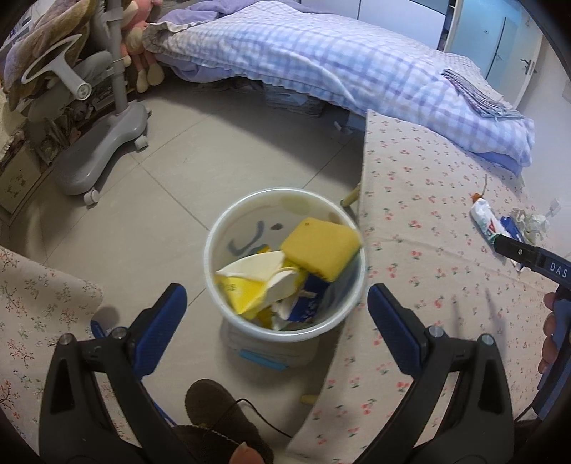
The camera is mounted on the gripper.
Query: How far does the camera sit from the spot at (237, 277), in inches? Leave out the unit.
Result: 8.9
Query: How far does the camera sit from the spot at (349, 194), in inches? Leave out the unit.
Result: 24.3
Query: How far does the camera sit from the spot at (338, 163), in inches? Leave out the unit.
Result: 29.3
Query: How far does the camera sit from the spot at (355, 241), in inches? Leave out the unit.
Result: 9.1
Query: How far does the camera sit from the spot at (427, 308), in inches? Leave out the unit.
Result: 7.6
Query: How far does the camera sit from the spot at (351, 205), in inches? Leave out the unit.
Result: 25.5
